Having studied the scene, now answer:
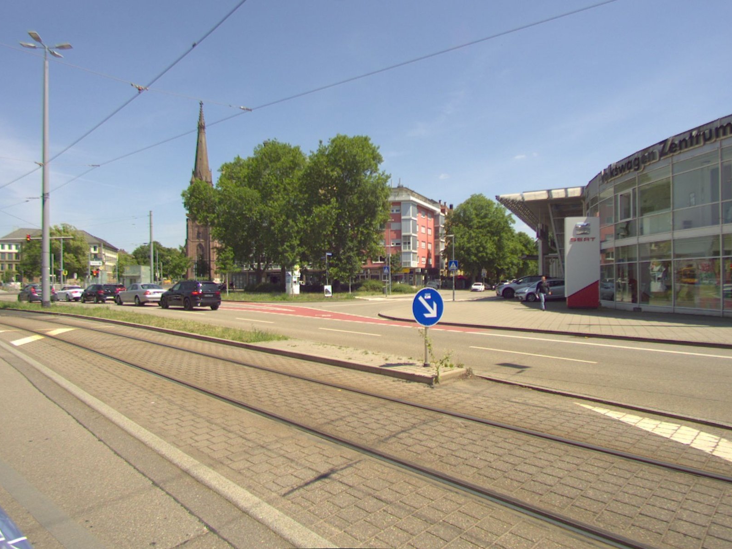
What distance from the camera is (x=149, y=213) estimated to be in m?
55.9

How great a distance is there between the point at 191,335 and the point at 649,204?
79.0 ft

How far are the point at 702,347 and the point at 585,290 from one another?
1283 centimetres

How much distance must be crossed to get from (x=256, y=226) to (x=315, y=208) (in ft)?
53.8

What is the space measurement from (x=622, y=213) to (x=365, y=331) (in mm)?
16055

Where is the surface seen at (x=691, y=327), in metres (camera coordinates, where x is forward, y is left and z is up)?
(14.25, -9.76, -1.55)

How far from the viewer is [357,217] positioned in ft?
176

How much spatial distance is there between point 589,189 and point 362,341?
882 inches

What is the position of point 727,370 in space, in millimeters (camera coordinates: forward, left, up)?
(8095, -6118, -1583)

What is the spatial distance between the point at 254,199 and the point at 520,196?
33.2 meters

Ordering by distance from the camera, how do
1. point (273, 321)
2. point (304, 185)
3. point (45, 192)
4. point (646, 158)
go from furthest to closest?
point (304, 185), point (45, 192), point (646, 158), point (273, 321)

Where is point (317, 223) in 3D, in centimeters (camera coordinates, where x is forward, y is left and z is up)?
(4849, 522, 526)

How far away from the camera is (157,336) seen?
1253cm

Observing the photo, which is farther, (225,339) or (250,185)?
(250,185)

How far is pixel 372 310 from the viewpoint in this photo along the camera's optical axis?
2831 centimetres

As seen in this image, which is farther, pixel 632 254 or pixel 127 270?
pixel 127 270

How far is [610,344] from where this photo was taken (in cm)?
1205

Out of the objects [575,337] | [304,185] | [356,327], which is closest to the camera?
[575,337]

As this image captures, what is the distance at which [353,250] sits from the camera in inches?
1964

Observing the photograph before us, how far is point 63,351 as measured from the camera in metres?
9.72

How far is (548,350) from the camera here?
10599 mm

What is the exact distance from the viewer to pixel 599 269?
23883 mm

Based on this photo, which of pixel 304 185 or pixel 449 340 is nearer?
pixel 449 340
